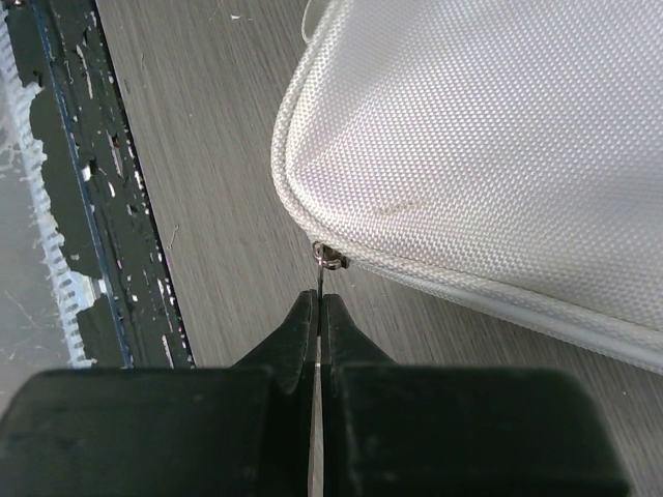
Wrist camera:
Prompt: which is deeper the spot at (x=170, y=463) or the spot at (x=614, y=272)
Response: spot at (x=614, y=272)

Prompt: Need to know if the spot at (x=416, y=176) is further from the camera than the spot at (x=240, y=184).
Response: no

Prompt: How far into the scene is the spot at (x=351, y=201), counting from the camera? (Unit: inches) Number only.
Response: 4.6

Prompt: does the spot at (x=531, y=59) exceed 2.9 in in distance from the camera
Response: yes

